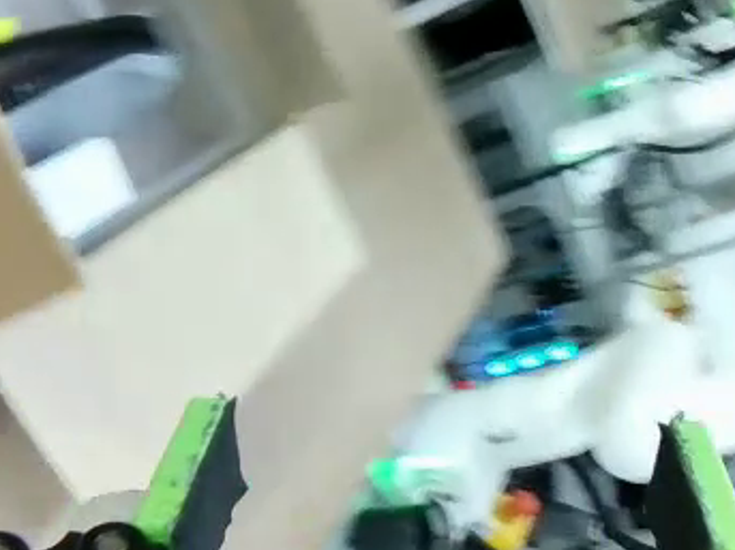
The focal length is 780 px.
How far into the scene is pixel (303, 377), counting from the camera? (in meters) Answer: The depth is 0.707 meters.
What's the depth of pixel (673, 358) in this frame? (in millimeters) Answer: About 836 millimeters.
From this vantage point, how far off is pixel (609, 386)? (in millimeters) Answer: Estimated at 857 millimeters.
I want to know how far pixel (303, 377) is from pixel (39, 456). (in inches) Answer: Roughly 11.1 inches.
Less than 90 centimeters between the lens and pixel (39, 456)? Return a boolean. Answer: True
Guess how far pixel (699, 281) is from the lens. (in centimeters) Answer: Looks like 194.8 centimeters.
